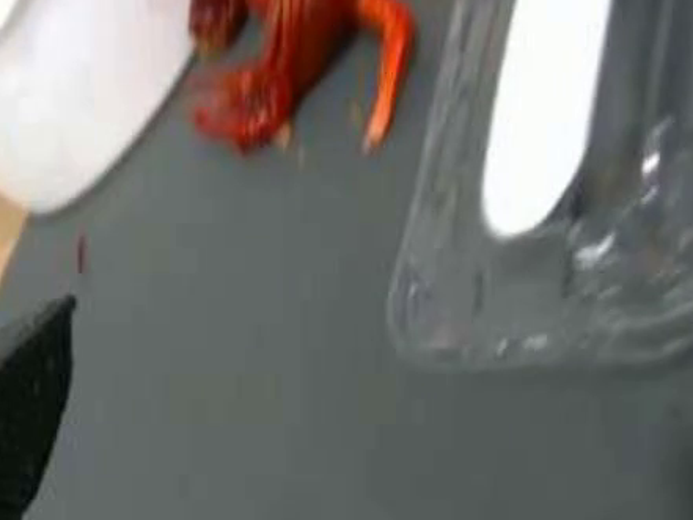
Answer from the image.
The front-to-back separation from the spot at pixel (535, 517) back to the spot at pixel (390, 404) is 0.042 metres.
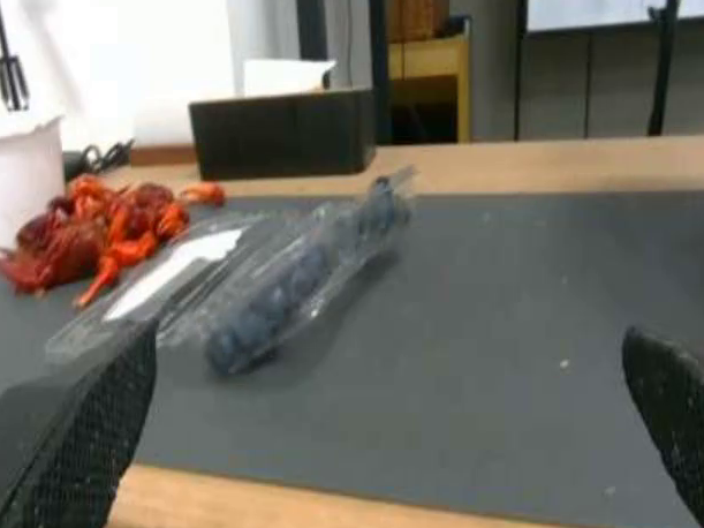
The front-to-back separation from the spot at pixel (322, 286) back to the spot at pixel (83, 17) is 0.573 metres.
